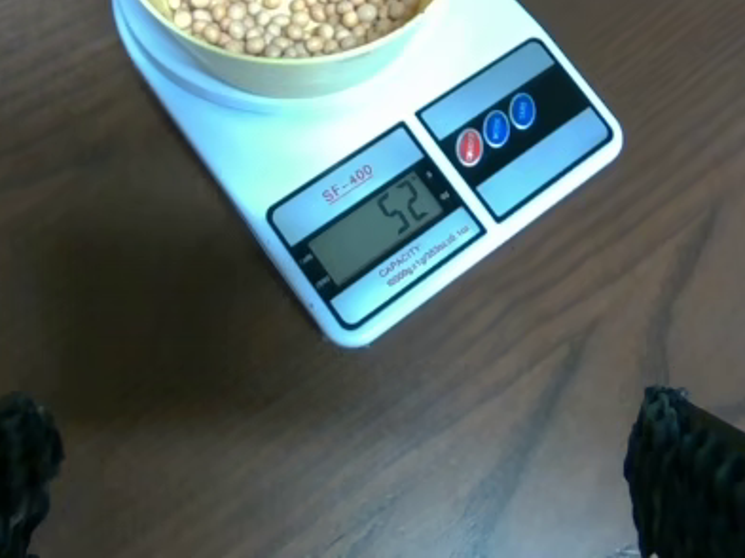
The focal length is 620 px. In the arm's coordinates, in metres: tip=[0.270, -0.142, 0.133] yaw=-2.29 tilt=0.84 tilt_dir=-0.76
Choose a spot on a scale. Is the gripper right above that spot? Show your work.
Scale: pixel (552, 160)
Where the gripper would land: (328, 452)
Gap right in the image: about 0.088 m
Gap up in the image: about 0.112 m
Image right, in the arm's axes = (cos(yaw), sin(yaw)) = (cos(-2.29), sin(-2.29)) = (-0.659, -0.752)
Image up, in the arm's axes = (-sin(yaw), cos(yaw)) = (0.752, -0.659)
Move = gap right * image right + gap up * image up = 0.088 * (-0.659, -0.752) + 0.112 * (0.752, -0.659) = (0.026, -0.140) m
New position = tip + move = (0.270, -0.142) + (0.026, -0.140) = (0.296, -0.282) m
Distance to move = sqrt(0.026^2 + (-0.140)^2) = 0.142 m
Lined up (within 0.02 m)? 0.142 >= 0.02, so no
